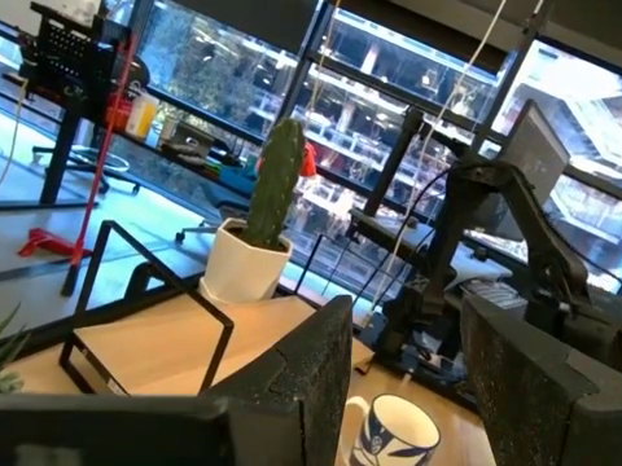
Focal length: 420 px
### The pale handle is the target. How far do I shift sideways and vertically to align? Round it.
1 in to the left, then 12 in down

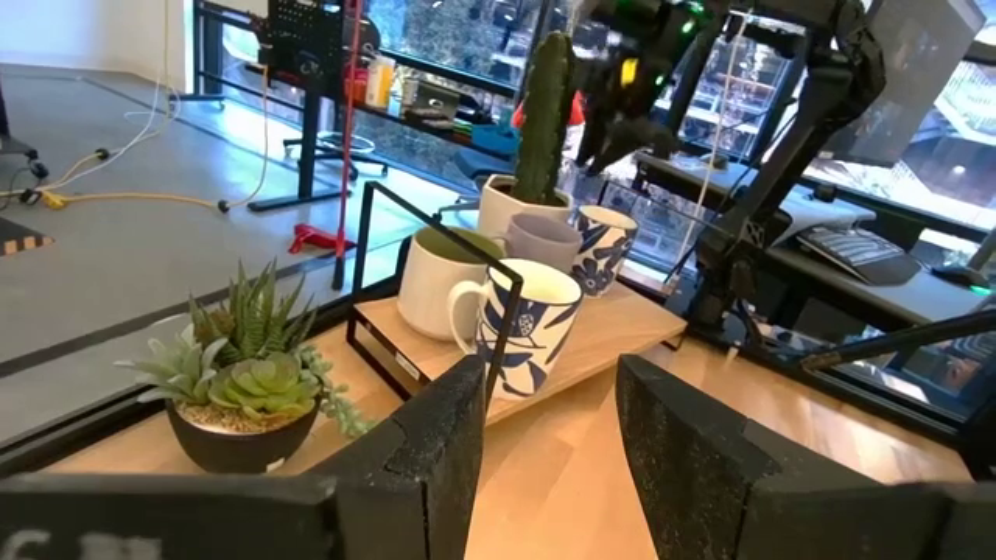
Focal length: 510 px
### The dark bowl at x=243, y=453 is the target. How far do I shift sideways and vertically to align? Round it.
7 in to the left, then 6 in down

